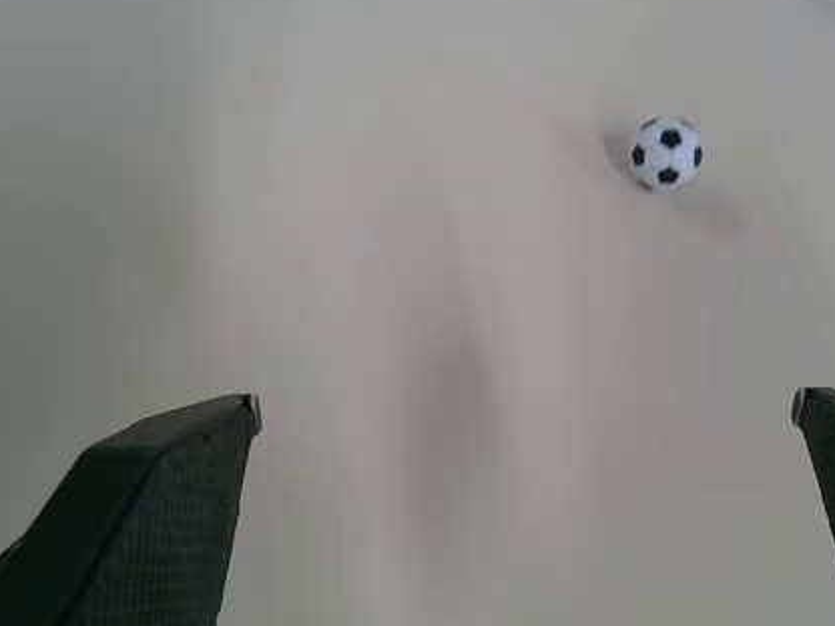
[request] Any idea how wide the soccer ball is, in mm?
[reply] About 22 millimeters.
